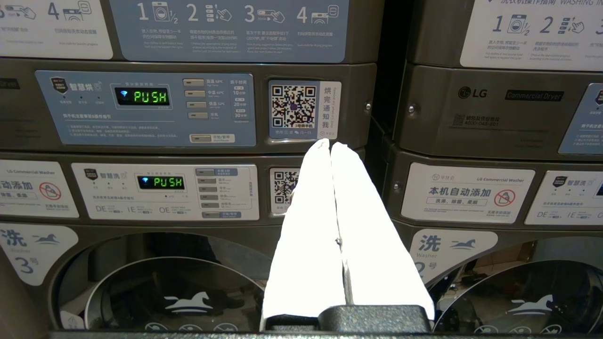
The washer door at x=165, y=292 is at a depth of 63.1 centimeters.
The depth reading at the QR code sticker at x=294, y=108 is 44.0 centimeters.
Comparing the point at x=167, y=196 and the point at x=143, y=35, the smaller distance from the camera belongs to the point at x=143, y=35.
